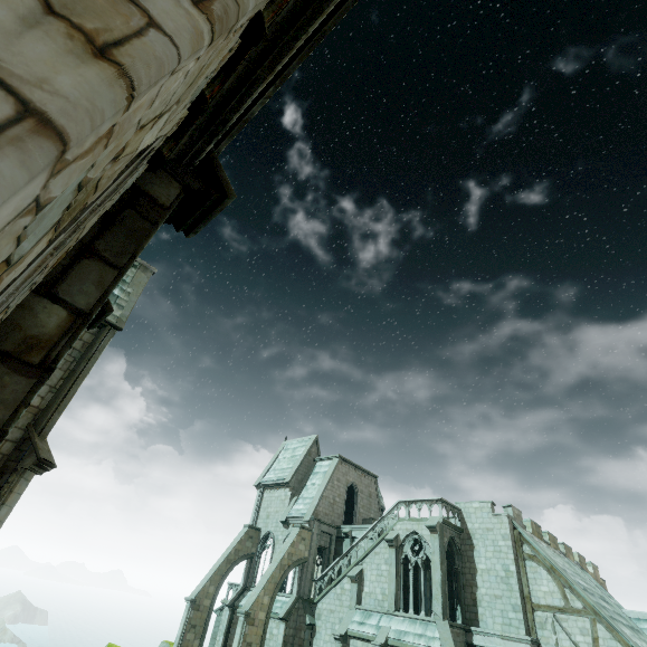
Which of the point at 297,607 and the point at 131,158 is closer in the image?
the point at 131,158

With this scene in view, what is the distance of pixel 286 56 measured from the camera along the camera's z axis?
234 cm

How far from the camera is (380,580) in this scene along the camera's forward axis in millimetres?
25075

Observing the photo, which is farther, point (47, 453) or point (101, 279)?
point (47, 453)

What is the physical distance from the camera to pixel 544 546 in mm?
25570

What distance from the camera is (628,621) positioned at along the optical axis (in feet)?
80.4

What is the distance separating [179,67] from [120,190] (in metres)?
1.36

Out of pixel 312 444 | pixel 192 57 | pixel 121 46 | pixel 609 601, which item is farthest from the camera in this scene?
pixel 312 444

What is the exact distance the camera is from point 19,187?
59cm

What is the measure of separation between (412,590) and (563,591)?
31.0 ft

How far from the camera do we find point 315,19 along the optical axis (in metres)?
2.16

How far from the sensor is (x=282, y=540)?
105 ft

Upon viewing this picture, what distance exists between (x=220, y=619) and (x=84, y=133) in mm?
42132

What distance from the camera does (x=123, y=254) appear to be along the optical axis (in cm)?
238

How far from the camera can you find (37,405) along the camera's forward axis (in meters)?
12.9

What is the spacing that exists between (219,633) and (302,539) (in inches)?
473

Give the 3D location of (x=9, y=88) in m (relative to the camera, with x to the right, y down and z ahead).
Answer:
(-0.53, -0.40, 0.60)

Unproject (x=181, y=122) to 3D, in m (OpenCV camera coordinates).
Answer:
(-0.98, -1.39, 2.43)

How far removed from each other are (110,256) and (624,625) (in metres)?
33.0

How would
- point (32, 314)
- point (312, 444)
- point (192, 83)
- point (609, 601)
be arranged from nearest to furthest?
point (192, 83) < point (32, 314) < point (609, 601) < point (312, 444)

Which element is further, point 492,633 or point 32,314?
point 492,633

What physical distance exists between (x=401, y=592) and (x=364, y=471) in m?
14.3

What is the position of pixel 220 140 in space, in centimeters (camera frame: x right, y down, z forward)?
(-99, -178, 341)
